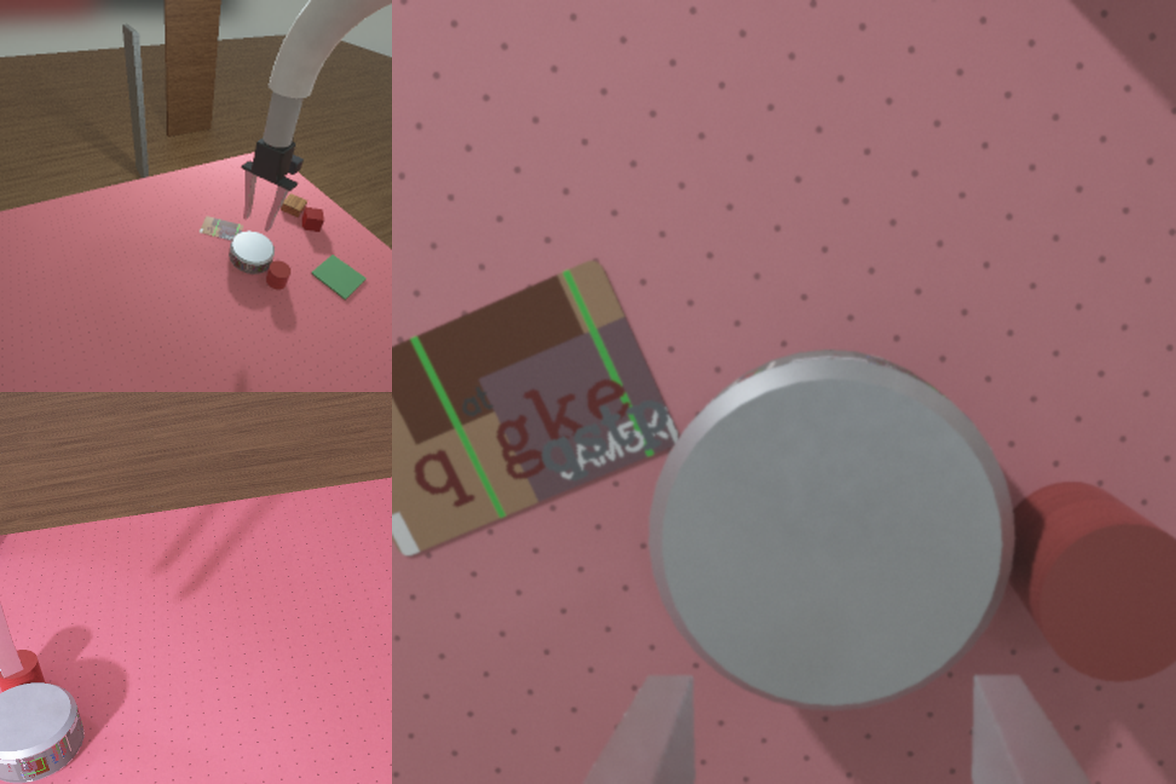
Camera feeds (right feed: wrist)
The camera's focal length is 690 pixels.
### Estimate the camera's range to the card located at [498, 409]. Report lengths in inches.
Roughly 7.5 inches

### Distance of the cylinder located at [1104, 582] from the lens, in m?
Roughly 0.153 metres

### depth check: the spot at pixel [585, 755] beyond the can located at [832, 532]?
Yes

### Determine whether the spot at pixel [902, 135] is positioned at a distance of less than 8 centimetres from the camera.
No

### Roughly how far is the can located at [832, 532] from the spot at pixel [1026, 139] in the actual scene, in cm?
Roughly 11.1 centimetres

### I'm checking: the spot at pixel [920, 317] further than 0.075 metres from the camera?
Yes

